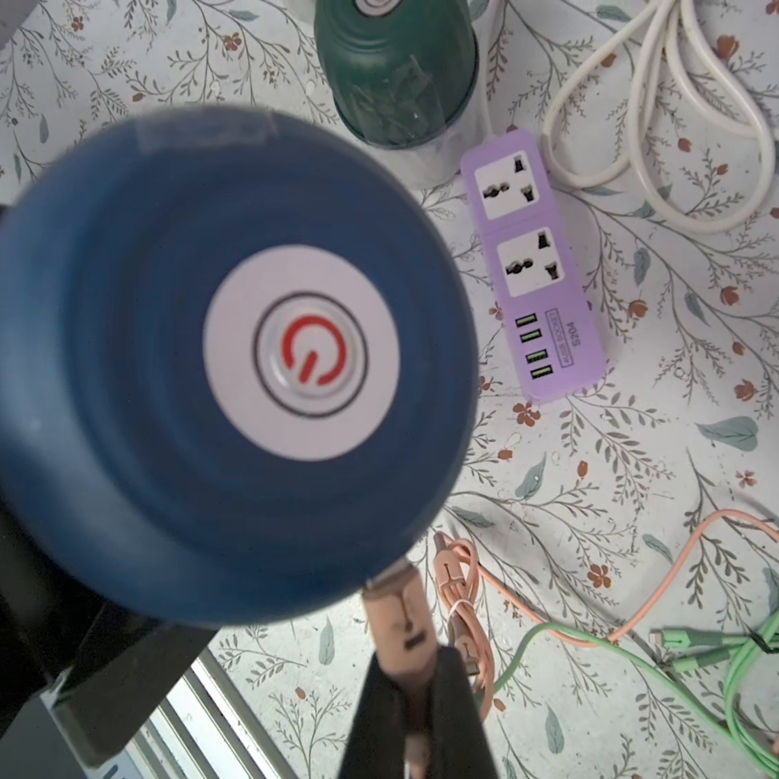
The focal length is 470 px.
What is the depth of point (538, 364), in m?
0.284
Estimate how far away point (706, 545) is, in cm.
28.5
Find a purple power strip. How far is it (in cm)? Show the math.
Pixel: (526, 245)
Edges: (494, 140), (568, 392)
Size in the image = √((568 − 494)² + (392 − 140)²) = 263 px
Real size ≈ 15.8 cm
Distance from the camera = focal length × real size / size in the image = 470 × 15.8 / 263 = 28.2 cm
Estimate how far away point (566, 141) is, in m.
0.320
